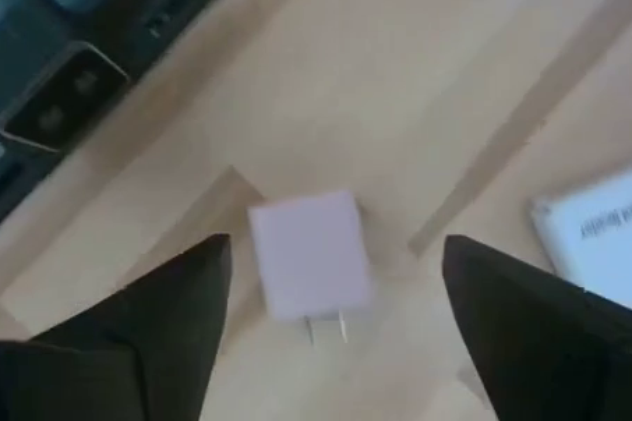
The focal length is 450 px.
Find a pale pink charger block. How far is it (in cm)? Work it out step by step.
Location: (309, 230)
Edges: (301, 199), (323, 315)
Size in pixels = √((323 - 301)² + (315 - 199)²) = 118 px
Actual size ≈ 4.3 cm
Distance from the camera = focal length × actual size / size in pixels = 450 × 4.3 / 118 = 16.4 cm
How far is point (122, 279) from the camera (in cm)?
19.2
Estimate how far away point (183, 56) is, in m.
0.20
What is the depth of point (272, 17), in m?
0.20
